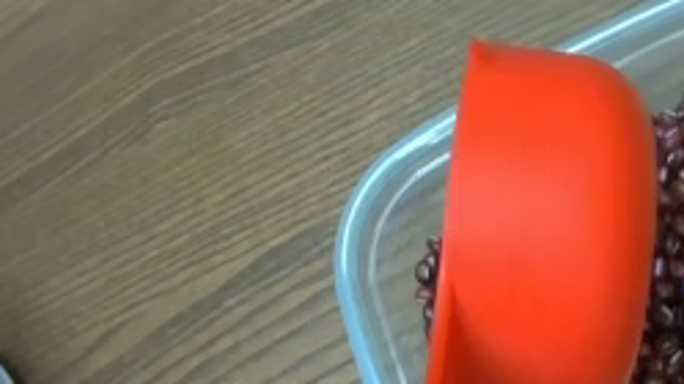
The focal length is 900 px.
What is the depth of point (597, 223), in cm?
11.6
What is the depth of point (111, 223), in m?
0.399
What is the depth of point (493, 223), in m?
0.115
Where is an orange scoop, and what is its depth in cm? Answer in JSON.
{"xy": [550, 198], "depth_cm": 11.5}
